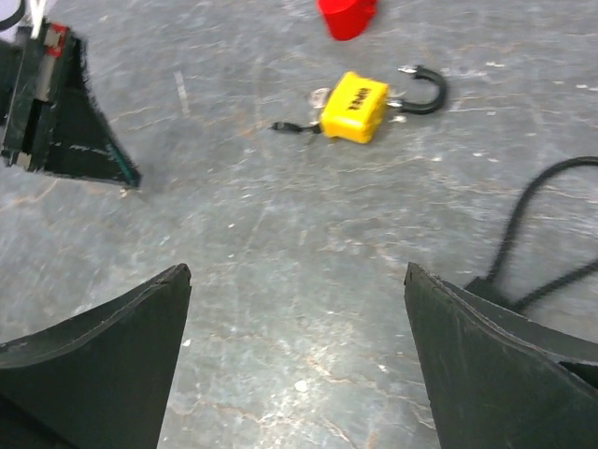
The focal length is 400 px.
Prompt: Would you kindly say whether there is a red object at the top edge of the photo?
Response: Yes, there is.

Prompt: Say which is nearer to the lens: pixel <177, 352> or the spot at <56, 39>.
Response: Closer: pixel <177, 352>

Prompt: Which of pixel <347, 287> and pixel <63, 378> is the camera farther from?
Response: That would be pixel <347, 287>.

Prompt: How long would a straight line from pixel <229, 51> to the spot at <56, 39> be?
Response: The distance is about 18.7 centimetres.

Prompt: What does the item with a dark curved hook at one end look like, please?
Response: A yellow padlock-like block

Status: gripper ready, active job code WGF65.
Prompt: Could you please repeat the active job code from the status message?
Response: The active job code is WGF65.

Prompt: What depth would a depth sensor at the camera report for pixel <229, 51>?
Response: I'd say 40.8 centimetres.

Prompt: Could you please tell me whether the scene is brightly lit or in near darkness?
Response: Brightly lit

